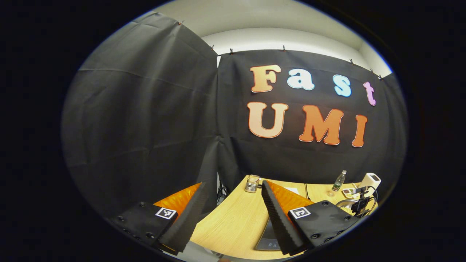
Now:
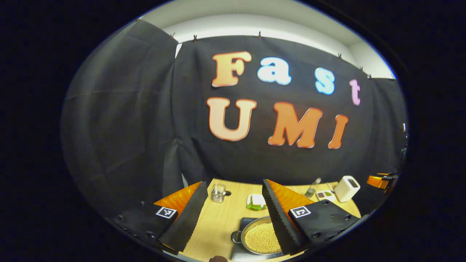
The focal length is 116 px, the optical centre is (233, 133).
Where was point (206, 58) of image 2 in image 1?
[244, 69]
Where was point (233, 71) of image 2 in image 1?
[268, 80]
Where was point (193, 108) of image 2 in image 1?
[234, 111]
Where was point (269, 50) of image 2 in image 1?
[294, 62]
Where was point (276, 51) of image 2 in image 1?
[300, 63]
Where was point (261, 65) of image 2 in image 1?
[289, 75]
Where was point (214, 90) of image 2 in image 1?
[253, 96]
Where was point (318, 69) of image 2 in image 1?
[335, 75]
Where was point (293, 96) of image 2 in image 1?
[318, 100]
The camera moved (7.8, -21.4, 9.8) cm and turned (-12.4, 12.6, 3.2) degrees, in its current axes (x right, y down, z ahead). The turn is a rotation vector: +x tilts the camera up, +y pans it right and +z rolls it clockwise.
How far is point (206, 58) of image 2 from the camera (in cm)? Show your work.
Same point in image 1: (244, 69)
Lens distortion: too large to triangulate
Estimated depth ~ 65.3 cm
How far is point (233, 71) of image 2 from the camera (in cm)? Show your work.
Same point in image 1: (268, 80)
Lens distortion: too large to triangulate
Estimated depth ~ 66.2 cm
